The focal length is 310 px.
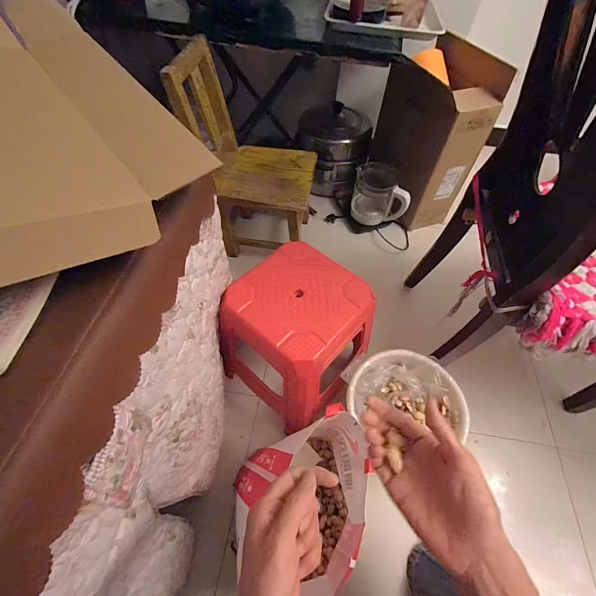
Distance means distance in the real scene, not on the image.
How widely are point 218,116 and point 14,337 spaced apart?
3.117ft

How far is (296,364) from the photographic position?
1.910ft

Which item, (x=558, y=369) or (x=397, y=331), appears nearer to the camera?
(x=558, y=369)

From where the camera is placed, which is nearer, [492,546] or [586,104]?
[492,546]

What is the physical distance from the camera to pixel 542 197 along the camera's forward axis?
559 millimetres

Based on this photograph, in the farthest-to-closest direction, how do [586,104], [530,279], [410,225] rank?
[410,225], [530,279], [586,104]

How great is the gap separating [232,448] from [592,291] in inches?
36.93

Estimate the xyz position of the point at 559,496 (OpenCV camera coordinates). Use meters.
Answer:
(0.682, 0.519, 0.818)

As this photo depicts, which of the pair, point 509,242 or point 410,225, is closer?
point 509,242

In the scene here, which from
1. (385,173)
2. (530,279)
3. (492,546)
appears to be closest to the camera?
(492,546)

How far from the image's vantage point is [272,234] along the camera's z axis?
4.206 feet

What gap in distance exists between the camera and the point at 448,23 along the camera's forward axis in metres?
1.231

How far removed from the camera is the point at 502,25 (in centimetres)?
114.2

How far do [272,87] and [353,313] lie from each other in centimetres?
132.0

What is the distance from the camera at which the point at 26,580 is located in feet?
0.685

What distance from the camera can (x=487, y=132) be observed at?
1057mm

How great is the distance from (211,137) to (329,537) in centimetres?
104.7

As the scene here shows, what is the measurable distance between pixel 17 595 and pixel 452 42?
59.55 inches

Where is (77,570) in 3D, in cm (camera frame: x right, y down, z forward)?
(-19.5, 24.2, 27.8)

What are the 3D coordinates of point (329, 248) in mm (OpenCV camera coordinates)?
(134, -208, 1326)

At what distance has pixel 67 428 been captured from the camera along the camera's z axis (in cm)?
23.7

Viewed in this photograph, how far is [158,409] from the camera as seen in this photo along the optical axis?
407 millimetres

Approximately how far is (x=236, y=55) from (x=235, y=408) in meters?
1.421
